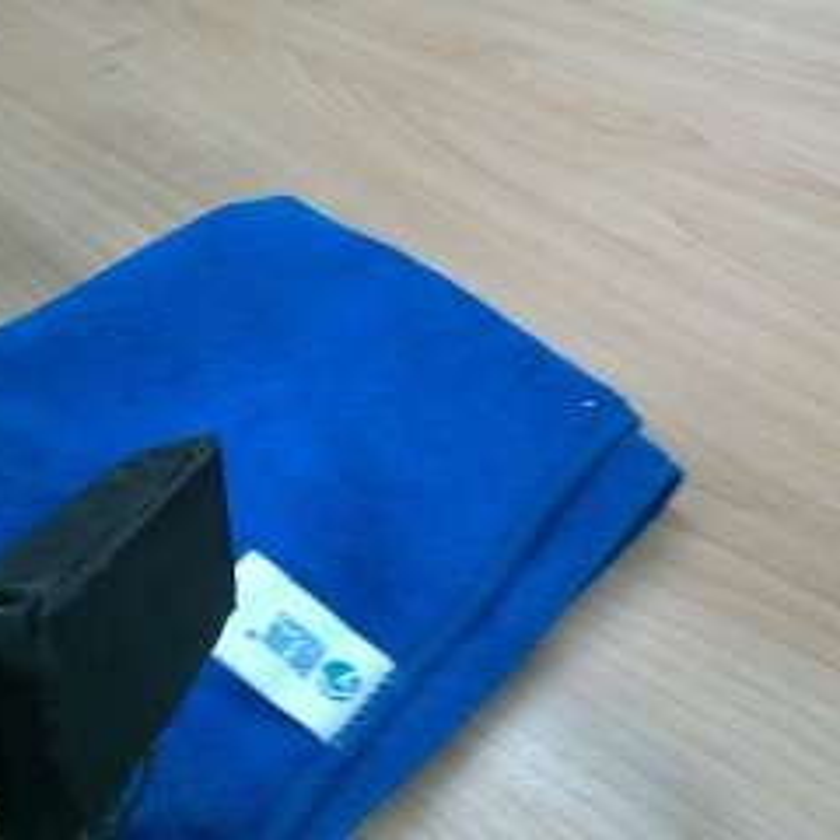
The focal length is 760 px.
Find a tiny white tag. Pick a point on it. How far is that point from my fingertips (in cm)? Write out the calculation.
Where the fingertips would meet: pixel (552, 463), depth ~ 11.2 cm
Tiny white tag: pixel (288, 649), depth ~ 13.9 cm
Forward = object depth - fingertip depth = 13.9 - 11.2 = 2.7 cm
Right of the fingertips ~ -4.6 cm
Down from the fingertips ~ 3.6 cm
Distance = sqrt(forward**2 + right**2 + down**2) = sqrt(2.7**2 + (-4.6)**2 + 3.6**2) = 6.4 cm
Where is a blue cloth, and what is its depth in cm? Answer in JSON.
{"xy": [449, 477], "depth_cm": 17.6}
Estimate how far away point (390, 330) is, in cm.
20.1
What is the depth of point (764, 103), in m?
0.320
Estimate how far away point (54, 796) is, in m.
0.061
